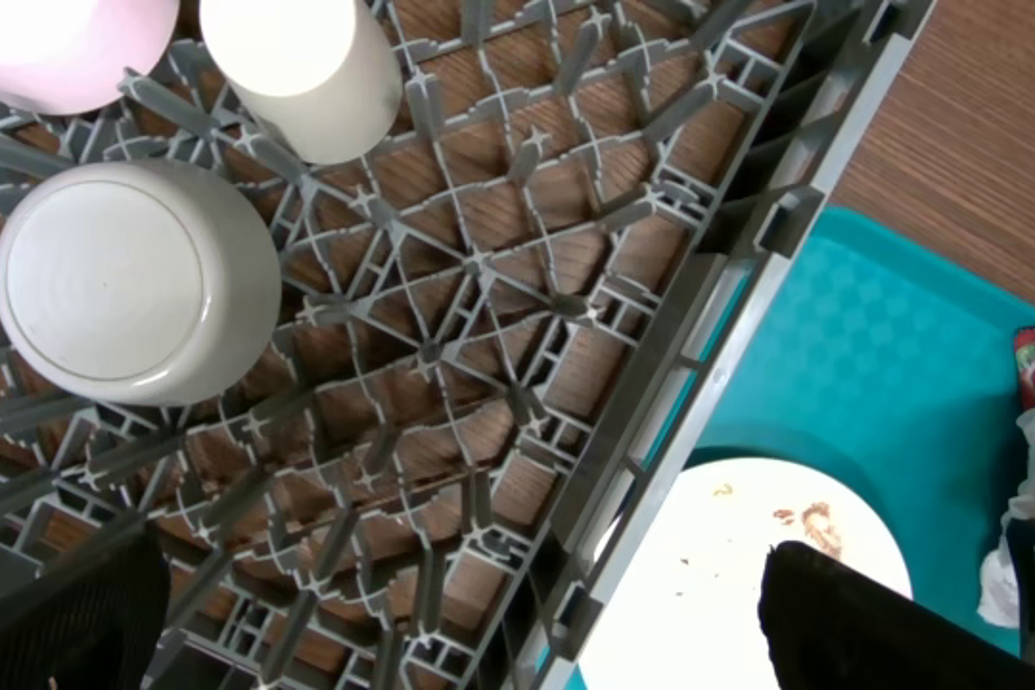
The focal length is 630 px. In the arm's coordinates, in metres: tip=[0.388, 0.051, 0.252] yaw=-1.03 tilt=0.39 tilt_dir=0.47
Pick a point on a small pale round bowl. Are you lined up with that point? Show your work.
Small pale round bowl: pixel (135, 259)
Where the gripper would land: (453, 376)
Gap right in the image ≈ -0.129 m
Gap up in the image ≈ 0.057 m
Image right, in the arm's axes = (cos(yaw), sin(yaw)) = (cos(-1.03), sin(-1.03)) = (0.515, -0.857)
Image up, in the arm's axes = (-sin(yaw), cos(yaw)) = (0.857, 0.515)
Move = gap right × image right + gap up × image up = -0.129 × (0.515, -0.857) + 0.057 × (0.857, 0.515) = (-0.018, 0.140) m
Target = tip + move = (0.388, 0.051) + (-0.018, 0.140) = (0.370, 0.191) m
Distance to move = √((-0.018)² + 0.140²) = 0.141 m
Lined up (within 0.02 m)? 0.141 ≥ 0.02, so no
